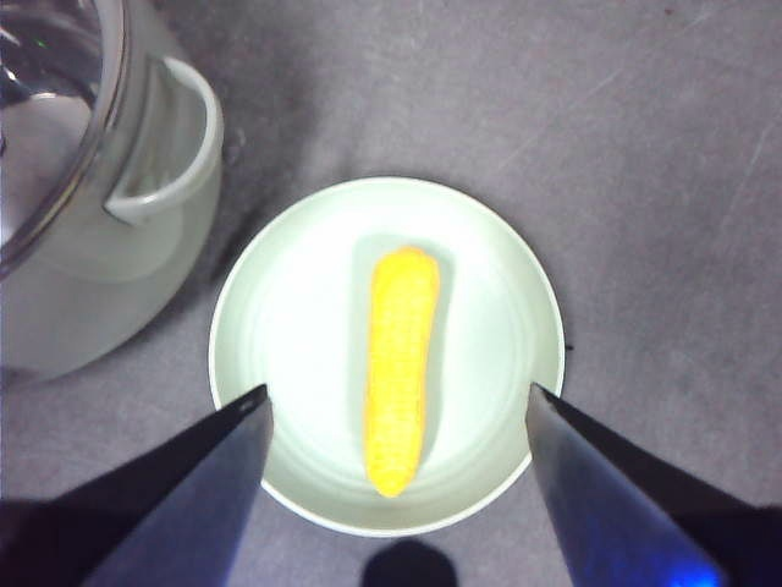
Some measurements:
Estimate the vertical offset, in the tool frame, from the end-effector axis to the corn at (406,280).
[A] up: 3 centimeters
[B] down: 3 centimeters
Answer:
B
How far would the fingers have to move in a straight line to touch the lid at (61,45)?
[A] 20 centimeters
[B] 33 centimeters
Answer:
B
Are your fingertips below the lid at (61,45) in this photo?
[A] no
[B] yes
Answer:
B
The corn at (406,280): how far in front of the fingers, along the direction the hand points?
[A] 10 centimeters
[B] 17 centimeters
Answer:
B
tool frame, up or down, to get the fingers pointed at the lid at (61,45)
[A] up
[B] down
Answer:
A
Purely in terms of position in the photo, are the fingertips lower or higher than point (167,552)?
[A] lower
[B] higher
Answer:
B
